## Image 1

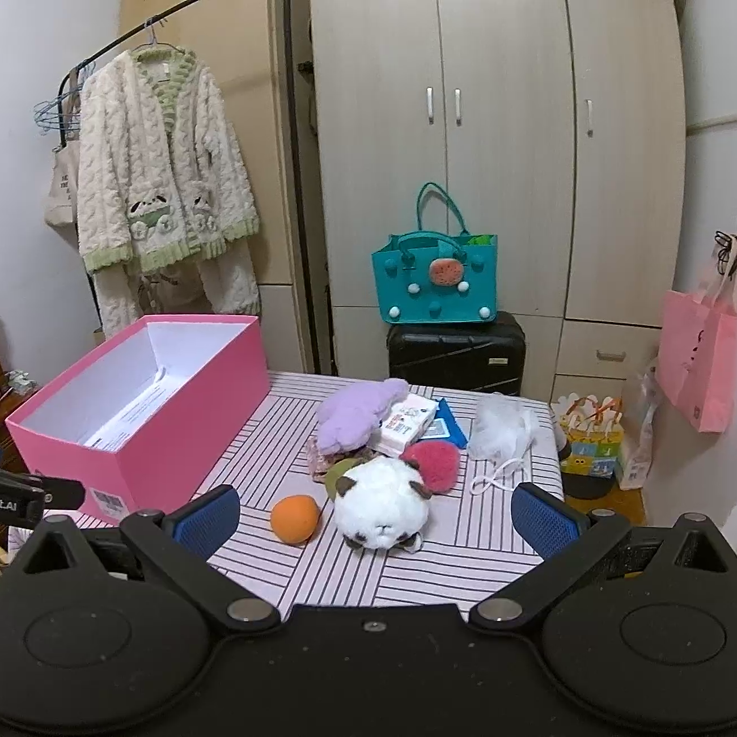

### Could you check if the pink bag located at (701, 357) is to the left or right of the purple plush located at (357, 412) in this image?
right

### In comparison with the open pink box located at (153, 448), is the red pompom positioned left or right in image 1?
right

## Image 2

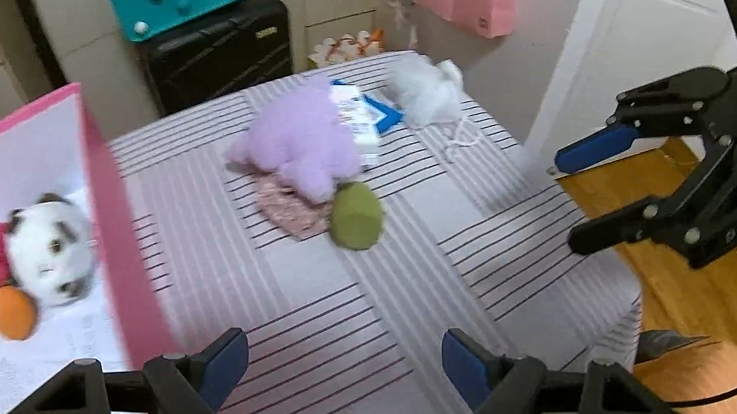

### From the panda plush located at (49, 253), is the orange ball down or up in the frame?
down

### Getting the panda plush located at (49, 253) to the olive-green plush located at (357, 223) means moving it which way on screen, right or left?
right

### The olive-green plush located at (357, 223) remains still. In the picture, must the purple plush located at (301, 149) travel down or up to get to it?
down

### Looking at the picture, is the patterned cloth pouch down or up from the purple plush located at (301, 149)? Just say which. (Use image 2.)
down

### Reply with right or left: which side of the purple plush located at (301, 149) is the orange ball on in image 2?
left

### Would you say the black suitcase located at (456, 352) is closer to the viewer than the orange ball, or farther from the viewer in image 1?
farther

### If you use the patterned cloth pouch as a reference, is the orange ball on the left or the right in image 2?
left

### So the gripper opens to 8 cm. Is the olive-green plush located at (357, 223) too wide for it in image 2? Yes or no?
no

